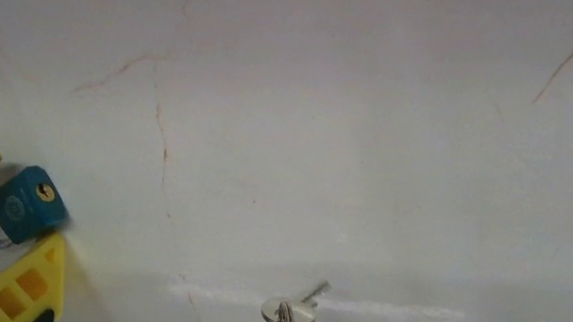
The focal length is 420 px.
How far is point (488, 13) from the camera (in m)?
0.118
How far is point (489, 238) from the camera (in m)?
0.131
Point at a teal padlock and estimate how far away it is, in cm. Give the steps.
Location: (27, 207)
Edge pixels: (6, 182), (33, 237)
Size in pixels = √((33 - 6)² + (237 - 182)²) = 61 px
Physical size ≈ 2.4 cm
Depth = focal length × physical size / size in pixels = 420 × 2.4 / 61 = 16.5 cm
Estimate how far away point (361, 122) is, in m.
0.134
